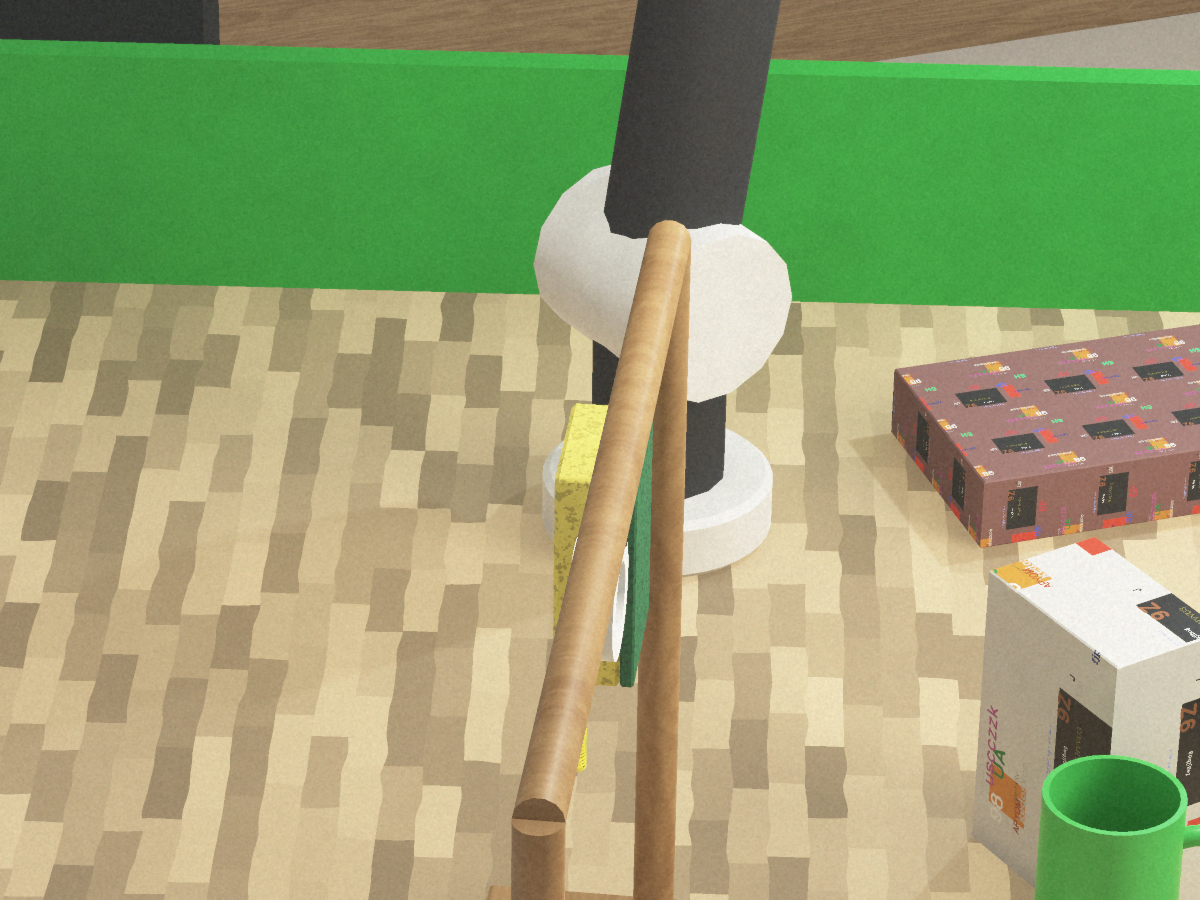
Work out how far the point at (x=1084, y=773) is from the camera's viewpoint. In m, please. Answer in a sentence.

The camera is 2.21 m from the point at (x=1084, y=773).

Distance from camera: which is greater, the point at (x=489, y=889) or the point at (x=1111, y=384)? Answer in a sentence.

The point at (x=1111, y=384) is the farther one.

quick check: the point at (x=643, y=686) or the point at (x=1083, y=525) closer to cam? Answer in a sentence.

The nearer one is the point at (x=643, y=686).

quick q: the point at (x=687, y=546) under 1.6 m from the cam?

No

